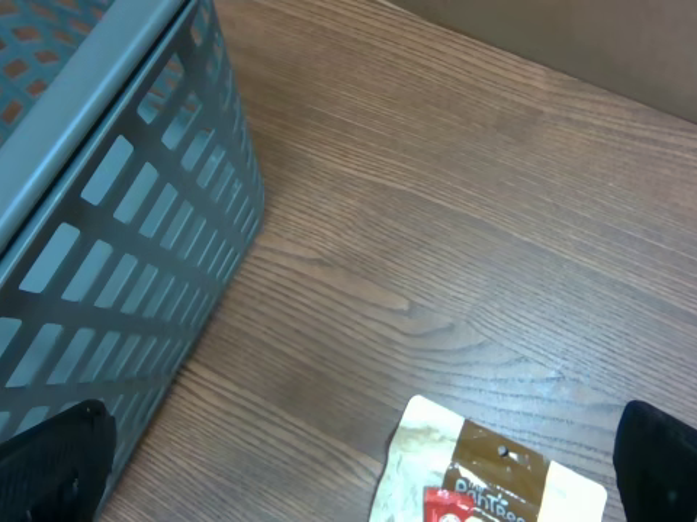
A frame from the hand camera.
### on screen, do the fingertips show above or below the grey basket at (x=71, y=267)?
Below

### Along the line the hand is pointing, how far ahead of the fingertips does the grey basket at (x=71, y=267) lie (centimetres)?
7.7 cm

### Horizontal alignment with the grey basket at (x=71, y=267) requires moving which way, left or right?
Left

